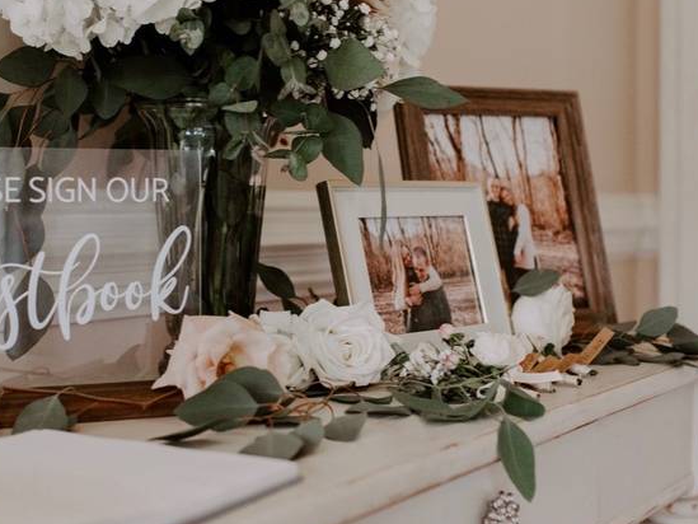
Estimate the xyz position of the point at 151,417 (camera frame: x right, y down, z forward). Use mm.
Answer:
(-152, 120, 820)

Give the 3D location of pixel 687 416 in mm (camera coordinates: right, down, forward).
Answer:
(397, 181, 1272)

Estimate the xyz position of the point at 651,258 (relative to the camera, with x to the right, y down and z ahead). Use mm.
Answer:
(631, -8, 2242)

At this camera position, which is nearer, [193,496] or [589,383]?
[193,496]

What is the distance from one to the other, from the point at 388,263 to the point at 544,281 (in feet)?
0.73

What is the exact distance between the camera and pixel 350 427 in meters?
0.75

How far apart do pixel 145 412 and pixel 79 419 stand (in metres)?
0.05

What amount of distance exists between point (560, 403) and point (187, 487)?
48 cm

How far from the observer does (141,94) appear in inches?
35.2

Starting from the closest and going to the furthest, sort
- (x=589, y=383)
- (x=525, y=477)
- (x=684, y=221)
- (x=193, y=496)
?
(x=193, y=496)
(x=525, y=477)
(x=589, y=383)
(x=684, y=221)

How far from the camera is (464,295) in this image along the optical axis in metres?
1.16

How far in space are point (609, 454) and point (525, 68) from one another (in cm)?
95

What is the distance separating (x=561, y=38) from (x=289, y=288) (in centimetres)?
109

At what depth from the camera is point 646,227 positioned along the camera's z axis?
86.3 inches

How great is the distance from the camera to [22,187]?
2.49 feet

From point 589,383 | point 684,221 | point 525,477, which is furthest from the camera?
point 684,221

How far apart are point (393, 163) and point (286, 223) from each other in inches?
11.5

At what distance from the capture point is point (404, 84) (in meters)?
0.96

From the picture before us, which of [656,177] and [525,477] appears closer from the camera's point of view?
[525,477]

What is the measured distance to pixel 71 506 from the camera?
0.49 meters

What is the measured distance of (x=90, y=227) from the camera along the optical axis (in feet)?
2.61

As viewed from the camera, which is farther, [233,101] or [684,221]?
[684,221]

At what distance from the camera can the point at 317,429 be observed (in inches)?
27.5
